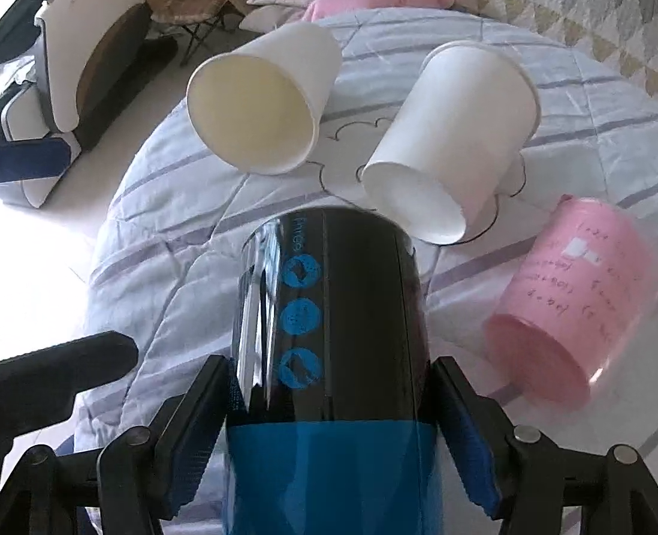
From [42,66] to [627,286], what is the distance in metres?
1.527

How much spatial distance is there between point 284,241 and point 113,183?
1.378m

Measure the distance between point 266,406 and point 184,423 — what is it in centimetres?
2.1

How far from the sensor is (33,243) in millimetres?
1071

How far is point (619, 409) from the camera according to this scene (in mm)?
127

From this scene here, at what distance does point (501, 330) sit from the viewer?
0.124 meters

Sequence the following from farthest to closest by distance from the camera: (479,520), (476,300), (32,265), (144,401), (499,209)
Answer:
(32,265), (499,209), (476,300), (144,401), (479,520)

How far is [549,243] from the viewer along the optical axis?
0.416 ft

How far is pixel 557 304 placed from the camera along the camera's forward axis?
10.7cm

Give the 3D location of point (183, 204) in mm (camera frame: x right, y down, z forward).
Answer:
(-80, -35, 191)

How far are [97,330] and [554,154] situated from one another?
0.293 m

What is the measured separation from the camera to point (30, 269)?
101.9cm

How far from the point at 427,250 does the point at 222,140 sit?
0.412ft

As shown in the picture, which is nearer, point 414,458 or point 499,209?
point 414,458

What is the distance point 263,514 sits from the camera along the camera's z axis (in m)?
0.073

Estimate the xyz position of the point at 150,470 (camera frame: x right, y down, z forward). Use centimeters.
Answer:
(-3.9, 4.4, 6.5)

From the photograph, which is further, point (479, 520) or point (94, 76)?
point (94, 76)

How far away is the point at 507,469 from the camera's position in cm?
6.4

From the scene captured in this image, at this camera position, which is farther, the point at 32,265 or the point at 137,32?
the point at 137,32

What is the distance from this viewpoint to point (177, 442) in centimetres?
7.3

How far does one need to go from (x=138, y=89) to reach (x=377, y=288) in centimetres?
183.7

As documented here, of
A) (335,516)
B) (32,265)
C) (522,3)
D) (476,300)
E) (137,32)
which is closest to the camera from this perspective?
(335,516)

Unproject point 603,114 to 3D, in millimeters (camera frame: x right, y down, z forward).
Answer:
(237, -132, 233)
